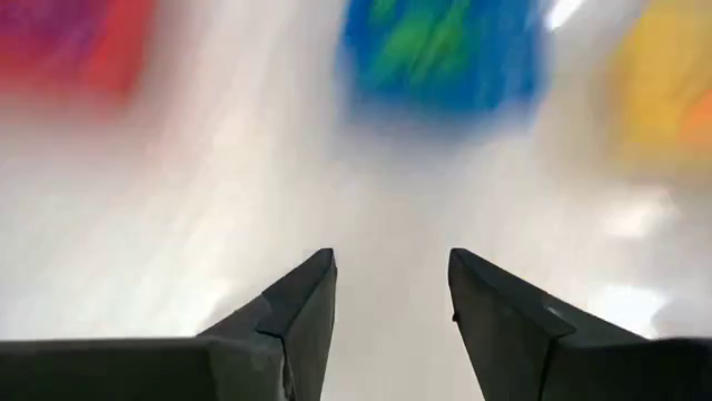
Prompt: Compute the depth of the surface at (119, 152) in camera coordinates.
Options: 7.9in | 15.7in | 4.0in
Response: 7.9in

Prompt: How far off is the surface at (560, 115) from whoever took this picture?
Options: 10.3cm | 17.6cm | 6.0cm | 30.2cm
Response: 30.2cm

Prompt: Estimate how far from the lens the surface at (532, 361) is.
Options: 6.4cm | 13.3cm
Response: 6.4cm

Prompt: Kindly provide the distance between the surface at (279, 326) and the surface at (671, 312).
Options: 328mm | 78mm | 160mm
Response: 328mm

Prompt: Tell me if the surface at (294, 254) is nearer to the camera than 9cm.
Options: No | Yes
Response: No

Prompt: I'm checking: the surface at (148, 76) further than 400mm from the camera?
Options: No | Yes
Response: No

